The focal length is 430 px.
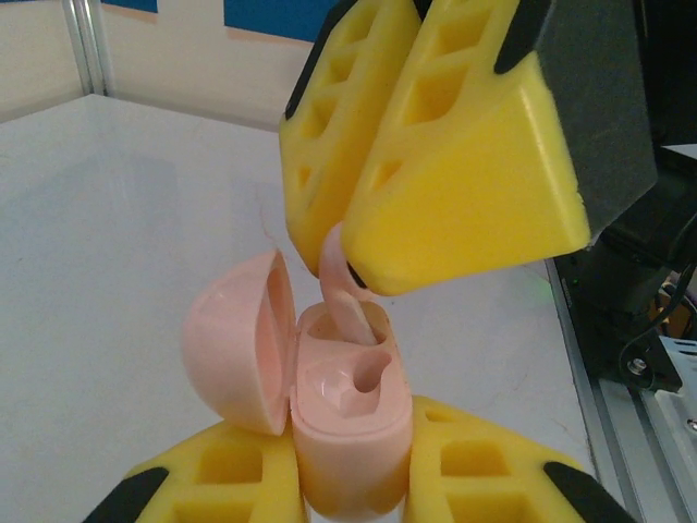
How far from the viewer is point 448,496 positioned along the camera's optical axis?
5.8cm

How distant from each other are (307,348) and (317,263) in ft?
0.05

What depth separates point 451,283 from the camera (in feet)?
1.33

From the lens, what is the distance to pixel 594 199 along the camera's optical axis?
0.230 ft

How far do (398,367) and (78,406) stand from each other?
0.26m

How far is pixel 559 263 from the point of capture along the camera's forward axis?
45.0cm

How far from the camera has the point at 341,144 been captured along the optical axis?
83mm

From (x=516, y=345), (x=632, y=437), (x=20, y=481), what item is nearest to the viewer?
(x=20, y=481)

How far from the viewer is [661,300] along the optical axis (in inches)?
16.51

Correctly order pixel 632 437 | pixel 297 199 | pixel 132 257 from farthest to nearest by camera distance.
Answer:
pixel 132 257, pixel 632 437, pixel 297 199

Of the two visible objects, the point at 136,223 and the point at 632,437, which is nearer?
the point at 632,437

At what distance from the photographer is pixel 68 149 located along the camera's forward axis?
0.53 metres

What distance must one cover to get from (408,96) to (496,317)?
13.15 inches

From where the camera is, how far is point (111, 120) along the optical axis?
615mm

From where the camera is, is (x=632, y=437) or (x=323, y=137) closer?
(x=323, y=137)

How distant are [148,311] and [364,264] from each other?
30.2 centimetres

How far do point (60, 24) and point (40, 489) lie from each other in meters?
0.71

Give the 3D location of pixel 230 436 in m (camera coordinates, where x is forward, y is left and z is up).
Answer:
(0.071, 0.020, -0.029)

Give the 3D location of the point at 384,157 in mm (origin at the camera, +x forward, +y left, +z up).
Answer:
(68, -6, 16)

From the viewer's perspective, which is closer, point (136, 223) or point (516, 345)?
point (516, 345)

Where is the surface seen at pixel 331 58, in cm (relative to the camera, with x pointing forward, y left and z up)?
(9.7, 0.4, 4.6)

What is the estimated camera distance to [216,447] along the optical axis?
6.9 cm

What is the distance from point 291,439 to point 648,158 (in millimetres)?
82
